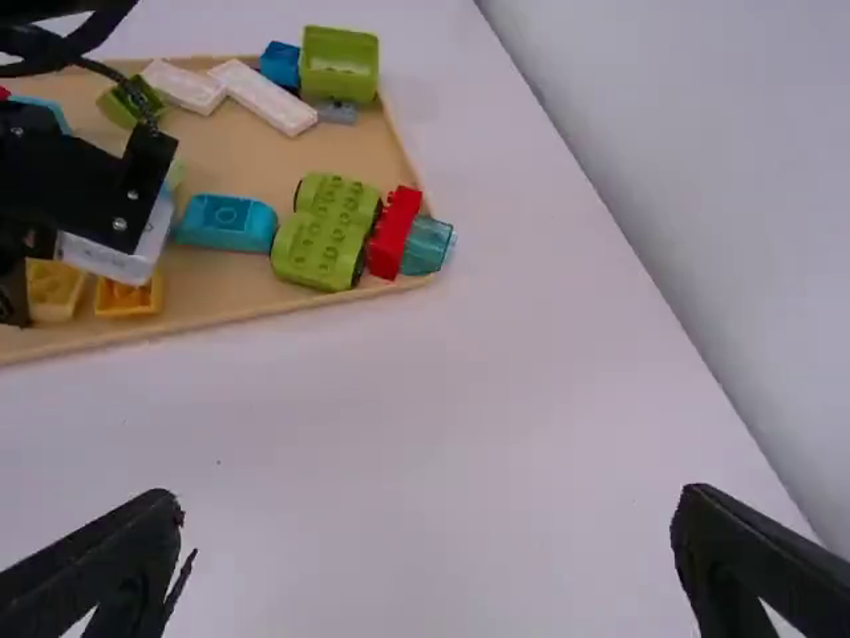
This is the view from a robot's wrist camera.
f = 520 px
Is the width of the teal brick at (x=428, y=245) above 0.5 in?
yep
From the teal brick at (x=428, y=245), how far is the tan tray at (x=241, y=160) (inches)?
6.8 in
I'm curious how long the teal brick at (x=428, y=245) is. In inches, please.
1.6 in
